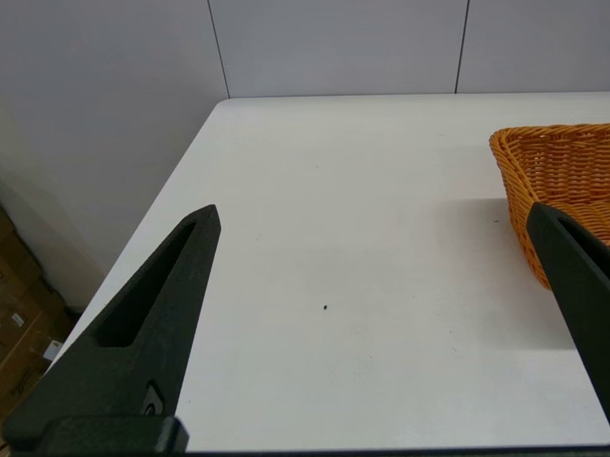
Depth of the surface at (572, 354) from the viewer? Report lengths in metres. Round it.
Answer:
0.30 m
Is the surface at (6, 306) in front of the surface at (100, 177), as seen from the camera?
Answer:
no
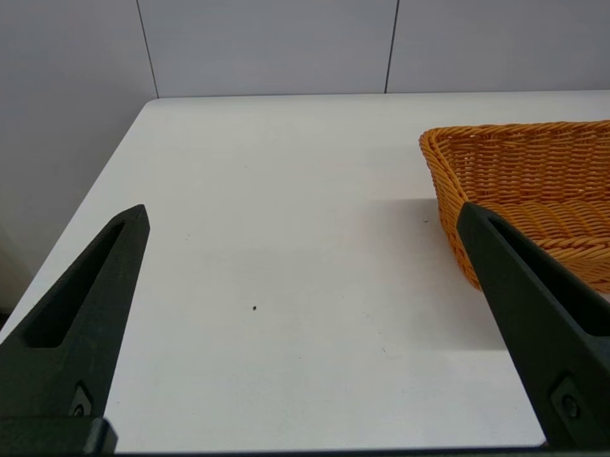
Depth of the surface at (363, 433) from the viewer? Report lengths in metres. Round it.
Answer:
0.28 m
Is the surface at (278, 112) in front of the surface at (273, 202), as seen from the camera?
Answer:
no
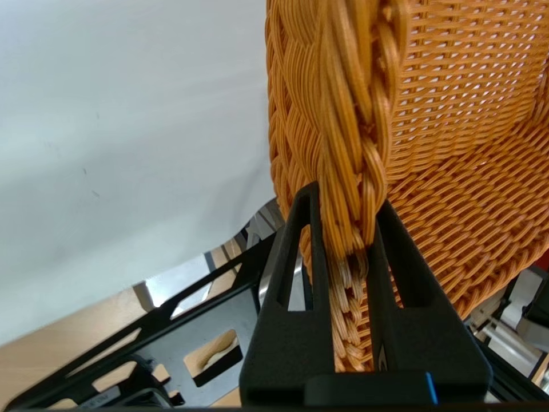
Depth of the surface at (86, 257) from the viewer? Report lengths in metres. Round it.
Answer:
0.26 m
Is the surface at (8, 329) in front of the surface at (105, 344), as seen from the camera?
Answer:
yes
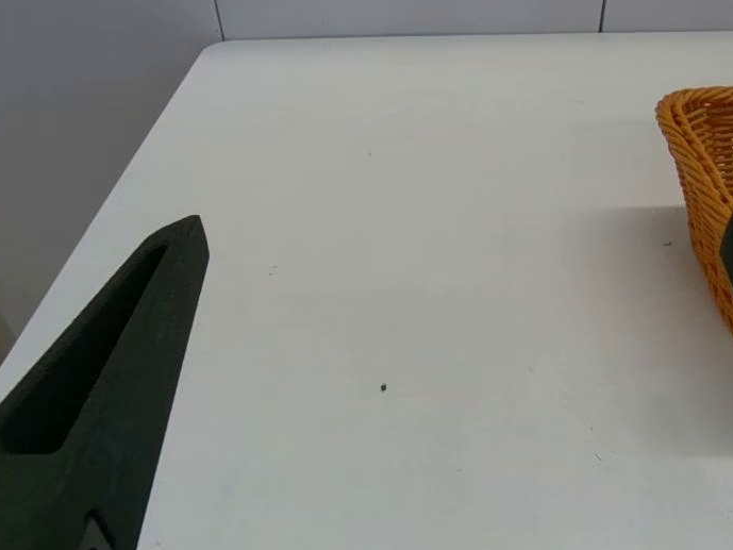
Depth of the surface at (535, 318) from the viewer? Report lengths in metres. Round it.
Answer:
0.40 m
Is the surface at (572, 48) in front of the surface at (600, 200), as seen from the camera?
Answer:
no
